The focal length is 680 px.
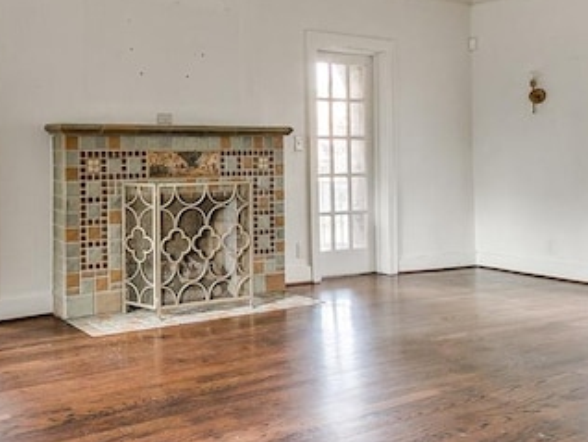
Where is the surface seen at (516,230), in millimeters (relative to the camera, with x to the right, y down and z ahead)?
(1923, 48, 6452)

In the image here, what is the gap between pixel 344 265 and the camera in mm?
5946

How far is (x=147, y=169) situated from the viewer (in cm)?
447

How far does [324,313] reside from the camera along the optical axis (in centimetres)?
461

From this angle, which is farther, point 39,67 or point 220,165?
point 220,165

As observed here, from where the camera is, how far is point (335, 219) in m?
5.84

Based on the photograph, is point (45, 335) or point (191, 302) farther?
point (191, 302)

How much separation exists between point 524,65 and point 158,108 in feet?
11.1

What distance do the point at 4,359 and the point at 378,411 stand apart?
1.83m

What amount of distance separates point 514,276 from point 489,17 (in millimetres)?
2325

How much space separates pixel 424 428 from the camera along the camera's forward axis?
2.79 metres

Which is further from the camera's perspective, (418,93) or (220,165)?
(418,93)

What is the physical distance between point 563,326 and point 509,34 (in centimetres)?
292

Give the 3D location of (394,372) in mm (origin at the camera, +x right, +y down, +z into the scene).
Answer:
(454, 700, 3442)

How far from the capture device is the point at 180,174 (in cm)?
461

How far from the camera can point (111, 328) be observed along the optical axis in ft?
13.2

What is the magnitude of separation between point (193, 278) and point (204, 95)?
4.33 ft

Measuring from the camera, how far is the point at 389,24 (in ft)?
19.4

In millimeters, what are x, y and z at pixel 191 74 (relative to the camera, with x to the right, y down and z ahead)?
(-736, -1054, 4765)

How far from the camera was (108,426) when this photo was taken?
263cm

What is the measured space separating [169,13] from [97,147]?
1.14m

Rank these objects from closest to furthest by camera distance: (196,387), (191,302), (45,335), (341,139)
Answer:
(196,387)
(45,335)
(191,302)
(341,139)

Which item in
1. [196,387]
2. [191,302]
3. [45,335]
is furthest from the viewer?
[191,302]
